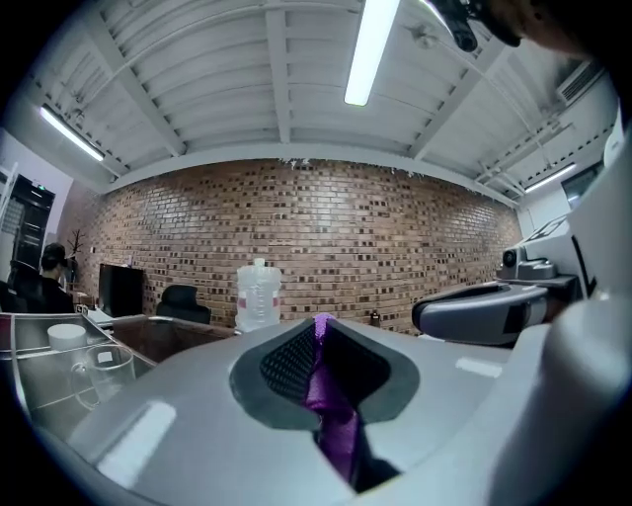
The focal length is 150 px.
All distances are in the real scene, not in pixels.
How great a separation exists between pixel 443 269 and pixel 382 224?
974mm

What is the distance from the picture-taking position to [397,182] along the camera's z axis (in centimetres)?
174.6

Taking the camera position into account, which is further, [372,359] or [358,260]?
[358,260]

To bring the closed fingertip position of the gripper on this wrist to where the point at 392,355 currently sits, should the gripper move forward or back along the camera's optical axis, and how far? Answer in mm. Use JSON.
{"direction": "back", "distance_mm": 58}

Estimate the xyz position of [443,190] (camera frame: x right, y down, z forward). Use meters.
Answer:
(1.911, -0.768, 1.787)

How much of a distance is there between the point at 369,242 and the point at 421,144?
5.119ft

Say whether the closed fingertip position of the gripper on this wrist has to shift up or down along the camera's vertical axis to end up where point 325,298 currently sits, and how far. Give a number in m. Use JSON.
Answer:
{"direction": "down", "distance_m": 0.493}

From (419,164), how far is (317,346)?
8.360 ft

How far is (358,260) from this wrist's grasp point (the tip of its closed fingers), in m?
1.427

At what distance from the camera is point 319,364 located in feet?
0.312

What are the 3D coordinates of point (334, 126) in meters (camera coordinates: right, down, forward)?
(0.219, -1.457, 1.608)

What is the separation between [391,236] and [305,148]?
1522 mm

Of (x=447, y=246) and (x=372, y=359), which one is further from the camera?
(x=447, y=246)

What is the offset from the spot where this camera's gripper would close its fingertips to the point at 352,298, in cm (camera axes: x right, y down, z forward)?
(33.1, 50.4, 125.7)

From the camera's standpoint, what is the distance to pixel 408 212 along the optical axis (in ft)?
5.375

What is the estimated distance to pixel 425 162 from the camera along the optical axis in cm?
184.5

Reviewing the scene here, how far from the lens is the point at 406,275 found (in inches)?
57.16

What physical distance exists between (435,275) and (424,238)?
458mm

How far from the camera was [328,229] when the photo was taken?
60.36 inches

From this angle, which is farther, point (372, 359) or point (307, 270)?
point (307, 270)

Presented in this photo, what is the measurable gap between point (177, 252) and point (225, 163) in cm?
129.4

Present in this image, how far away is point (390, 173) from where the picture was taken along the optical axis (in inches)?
69.96

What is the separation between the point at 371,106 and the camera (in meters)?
1.299

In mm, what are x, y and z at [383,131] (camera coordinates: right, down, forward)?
(868, -1424, 1596)

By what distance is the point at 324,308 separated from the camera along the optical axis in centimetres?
133.1
